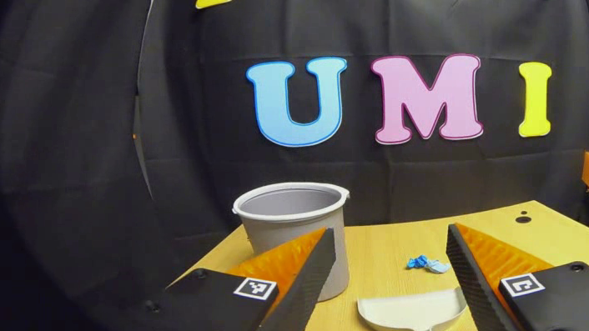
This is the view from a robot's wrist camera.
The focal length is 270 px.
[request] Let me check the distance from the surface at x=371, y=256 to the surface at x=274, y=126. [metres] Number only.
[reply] 0.521
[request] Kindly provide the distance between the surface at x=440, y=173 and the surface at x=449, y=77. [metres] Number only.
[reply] 0.348
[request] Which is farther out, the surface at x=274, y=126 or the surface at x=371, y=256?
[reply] surface at x=274, y=126
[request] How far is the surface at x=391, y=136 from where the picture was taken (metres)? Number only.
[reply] 0.750
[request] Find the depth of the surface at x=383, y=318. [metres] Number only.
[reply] 0.410
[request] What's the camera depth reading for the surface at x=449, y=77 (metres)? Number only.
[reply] 0.655
